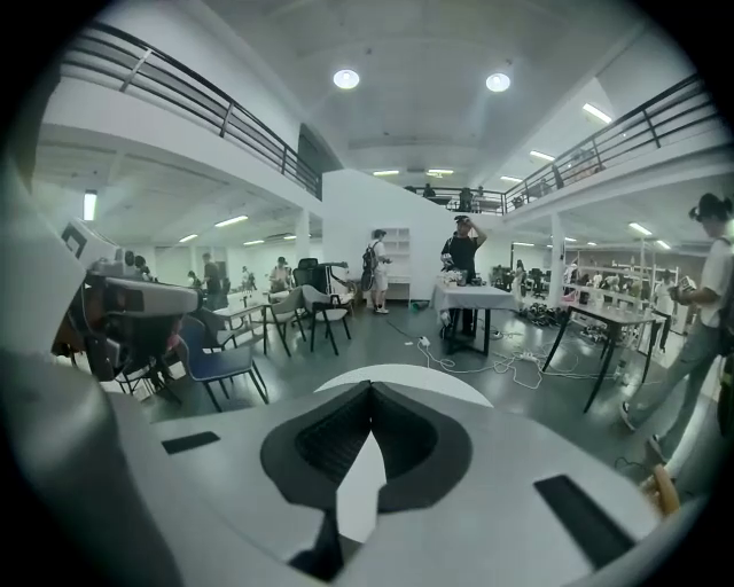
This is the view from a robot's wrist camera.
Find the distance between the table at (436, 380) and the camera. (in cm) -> Roughly 50.5cm.
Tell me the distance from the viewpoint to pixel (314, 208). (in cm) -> Roughly 401.2cm.
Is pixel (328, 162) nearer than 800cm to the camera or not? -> Yes.
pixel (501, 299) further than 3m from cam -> No.
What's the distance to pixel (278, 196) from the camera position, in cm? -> Roughly 275.0cm.
